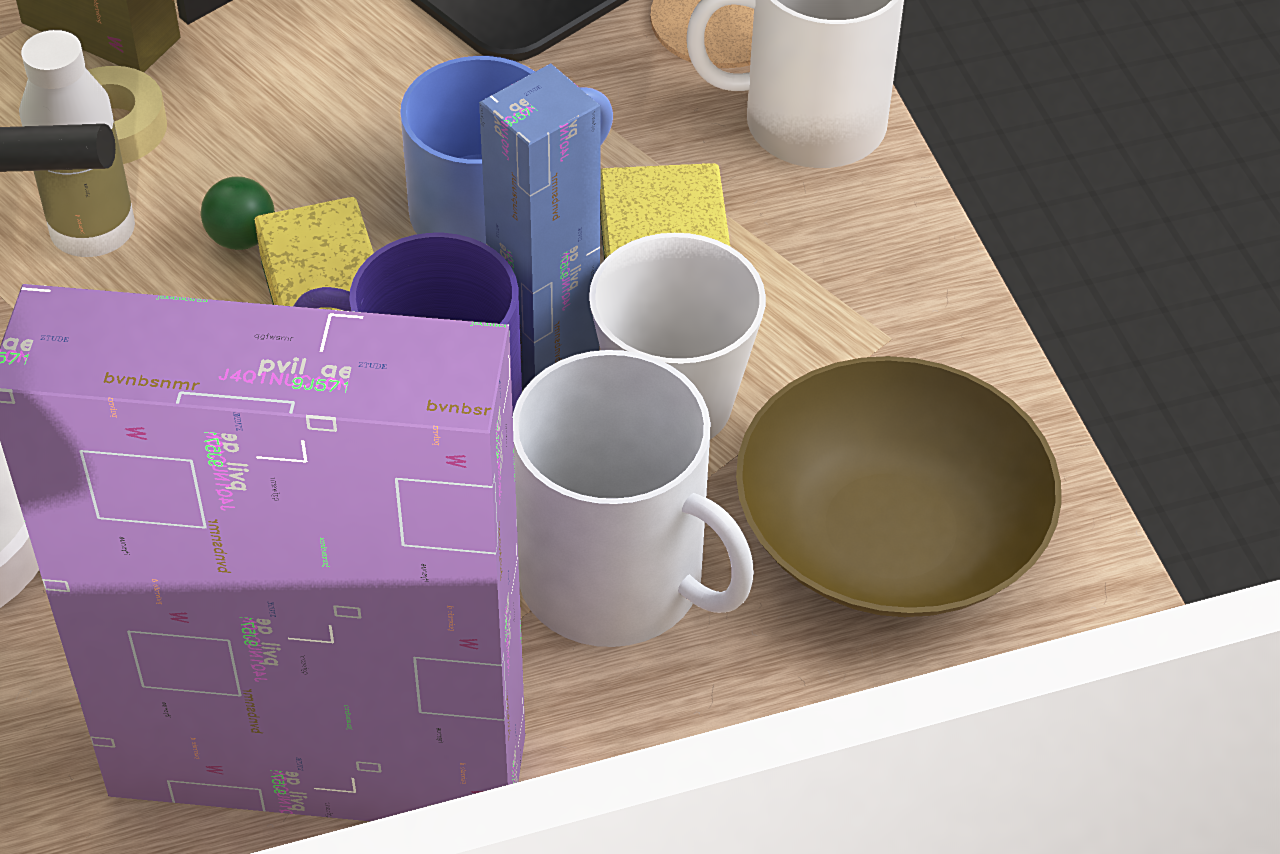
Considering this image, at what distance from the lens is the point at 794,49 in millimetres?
1295

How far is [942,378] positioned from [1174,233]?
1.36 metres

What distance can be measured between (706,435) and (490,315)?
17.5 centimetres

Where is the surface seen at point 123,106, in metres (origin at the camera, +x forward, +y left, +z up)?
(1.375, 0.297, 0.185)

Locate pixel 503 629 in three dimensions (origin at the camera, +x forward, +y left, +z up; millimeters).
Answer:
(969, 55, -82)

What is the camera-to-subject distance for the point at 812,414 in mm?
1210

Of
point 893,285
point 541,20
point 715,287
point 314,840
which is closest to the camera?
point 314,840

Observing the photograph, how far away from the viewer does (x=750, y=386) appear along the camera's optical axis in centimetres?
125.3

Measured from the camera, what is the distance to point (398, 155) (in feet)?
4.45

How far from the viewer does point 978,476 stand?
1204 millimetres

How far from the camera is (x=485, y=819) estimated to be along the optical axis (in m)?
0.80

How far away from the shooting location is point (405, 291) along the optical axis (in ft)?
3.95

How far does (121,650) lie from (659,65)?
22.19 inches

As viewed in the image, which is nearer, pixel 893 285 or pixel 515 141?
pixel 515 141

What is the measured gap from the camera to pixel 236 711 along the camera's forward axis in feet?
3.35

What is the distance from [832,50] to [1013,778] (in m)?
0.53

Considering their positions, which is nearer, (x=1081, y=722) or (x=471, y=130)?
(x=1081, y=722)
